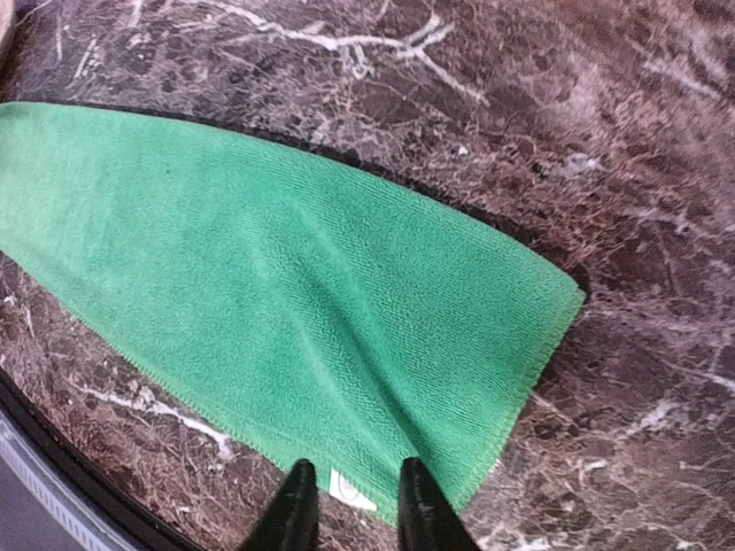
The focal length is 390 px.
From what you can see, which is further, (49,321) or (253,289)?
(49,321)

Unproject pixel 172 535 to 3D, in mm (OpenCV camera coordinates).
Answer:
(-134, 189, 222)

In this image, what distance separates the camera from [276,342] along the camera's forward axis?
18.6cm

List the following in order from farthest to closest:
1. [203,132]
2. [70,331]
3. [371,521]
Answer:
[70,331]
[203,132]
[371,521]

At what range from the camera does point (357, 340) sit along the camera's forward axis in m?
0.174

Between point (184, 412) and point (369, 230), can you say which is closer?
point (369, 230)

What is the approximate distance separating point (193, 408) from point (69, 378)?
0.461ft

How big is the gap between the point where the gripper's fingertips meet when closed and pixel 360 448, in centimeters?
8.4

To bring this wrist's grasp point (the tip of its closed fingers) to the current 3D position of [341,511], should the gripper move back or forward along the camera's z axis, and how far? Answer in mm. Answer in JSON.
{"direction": "back", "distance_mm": 25}

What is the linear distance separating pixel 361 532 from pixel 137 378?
0.168 metres

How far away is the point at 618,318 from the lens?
14.9 cm

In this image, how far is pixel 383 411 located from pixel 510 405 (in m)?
0.057

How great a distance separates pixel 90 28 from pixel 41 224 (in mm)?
183

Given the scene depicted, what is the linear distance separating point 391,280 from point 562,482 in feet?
0.426

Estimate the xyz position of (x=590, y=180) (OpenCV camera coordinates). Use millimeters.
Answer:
(105, -43, 151)

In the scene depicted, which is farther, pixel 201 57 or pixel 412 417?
pixel 201 57

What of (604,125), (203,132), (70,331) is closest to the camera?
(604,125)

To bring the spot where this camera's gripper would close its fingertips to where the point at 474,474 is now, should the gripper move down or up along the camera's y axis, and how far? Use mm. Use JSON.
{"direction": "down", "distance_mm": 40}

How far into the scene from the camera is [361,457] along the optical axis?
0.173m

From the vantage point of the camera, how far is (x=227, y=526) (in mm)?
207

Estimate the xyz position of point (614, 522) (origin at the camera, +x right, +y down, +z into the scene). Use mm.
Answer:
(133, 127, 144)

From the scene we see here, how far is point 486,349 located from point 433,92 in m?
0.120

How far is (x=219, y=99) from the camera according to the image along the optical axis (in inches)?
8.04

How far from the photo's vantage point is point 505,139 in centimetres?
16.2

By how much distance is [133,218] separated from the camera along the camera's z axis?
0.708ft

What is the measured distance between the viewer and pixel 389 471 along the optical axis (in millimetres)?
166

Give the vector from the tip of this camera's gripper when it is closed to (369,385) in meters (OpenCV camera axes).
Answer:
(0.005, -0.004, 0.077)
